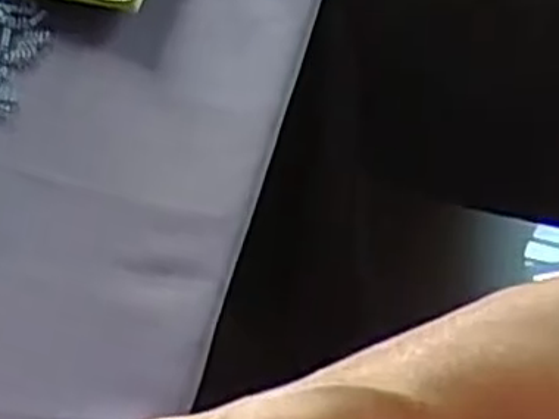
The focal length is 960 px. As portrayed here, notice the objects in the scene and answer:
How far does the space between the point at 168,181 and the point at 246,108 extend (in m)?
0.066

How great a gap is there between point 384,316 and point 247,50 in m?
0.375

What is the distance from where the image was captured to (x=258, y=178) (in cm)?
43.2

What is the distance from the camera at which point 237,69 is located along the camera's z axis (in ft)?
1.609

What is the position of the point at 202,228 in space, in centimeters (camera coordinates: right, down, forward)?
(-3.3, 0.8, 41.0)

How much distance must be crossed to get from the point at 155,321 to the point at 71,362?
0.037 metres

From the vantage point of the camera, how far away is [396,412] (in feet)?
0.999

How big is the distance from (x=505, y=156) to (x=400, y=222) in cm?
11.3

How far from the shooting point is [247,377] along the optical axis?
0.814 metres

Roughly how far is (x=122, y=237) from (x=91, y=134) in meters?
0.067

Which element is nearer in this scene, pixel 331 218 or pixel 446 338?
pixel 446 338

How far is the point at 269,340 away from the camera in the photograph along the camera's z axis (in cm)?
80.9

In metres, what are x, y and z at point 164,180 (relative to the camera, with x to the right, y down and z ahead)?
(-0.052, -0.013, 0.429)

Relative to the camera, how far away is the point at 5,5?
48.7 cm

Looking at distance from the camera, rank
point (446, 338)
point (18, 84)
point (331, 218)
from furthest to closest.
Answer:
1. point (331, 218)
2. point (18, 84)
3. point (446, 338)

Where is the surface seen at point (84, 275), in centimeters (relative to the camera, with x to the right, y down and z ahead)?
(-7.9, 2.7, 38.3)

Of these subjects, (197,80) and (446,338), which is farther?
(197,80)

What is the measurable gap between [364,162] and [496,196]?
116 millimetres

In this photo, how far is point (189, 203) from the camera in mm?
420

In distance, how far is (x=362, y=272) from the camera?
78.3 cm

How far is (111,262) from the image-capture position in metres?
0.390

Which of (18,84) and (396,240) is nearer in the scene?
(18,84)

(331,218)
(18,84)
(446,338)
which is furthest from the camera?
(331,218)
